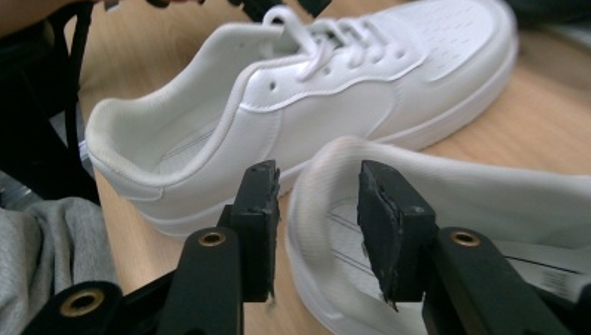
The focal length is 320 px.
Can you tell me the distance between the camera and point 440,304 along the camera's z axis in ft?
0.224

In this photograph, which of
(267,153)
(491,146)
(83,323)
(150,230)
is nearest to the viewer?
(83,323)

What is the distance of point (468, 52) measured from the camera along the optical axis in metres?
0.189

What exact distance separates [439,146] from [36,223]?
1.071 feet

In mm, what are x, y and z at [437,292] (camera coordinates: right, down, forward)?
(31, 27, 70)

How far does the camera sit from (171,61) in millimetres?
341

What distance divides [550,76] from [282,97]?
0.679 ft

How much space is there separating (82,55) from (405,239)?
37.1 cm

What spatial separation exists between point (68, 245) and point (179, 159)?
13.4 cm

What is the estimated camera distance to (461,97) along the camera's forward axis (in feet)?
0.652

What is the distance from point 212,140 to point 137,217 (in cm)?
13.4

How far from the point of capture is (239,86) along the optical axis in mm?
151

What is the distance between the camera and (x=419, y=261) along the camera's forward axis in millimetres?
74

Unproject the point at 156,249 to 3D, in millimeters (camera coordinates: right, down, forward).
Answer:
(-103, 61, 235)

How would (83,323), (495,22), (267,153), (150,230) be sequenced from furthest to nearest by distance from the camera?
(150,230) > (495,22) > (267,153) > (83,323)

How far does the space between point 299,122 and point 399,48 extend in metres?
0.072

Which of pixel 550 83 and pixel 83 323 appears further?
pixel 550 83

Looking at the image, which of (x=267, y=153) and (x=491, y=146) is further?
(x=491, y=146)

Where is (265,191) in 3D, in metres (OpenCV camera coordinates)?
(-0.008, 0.006, 0.085)

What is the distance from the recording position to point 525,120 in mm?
221

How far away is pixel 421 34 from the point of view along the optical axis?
0.191 meters

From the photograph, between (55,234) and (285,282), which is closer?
(285,282)

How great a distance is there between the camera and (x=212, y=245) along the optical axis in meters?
0.068
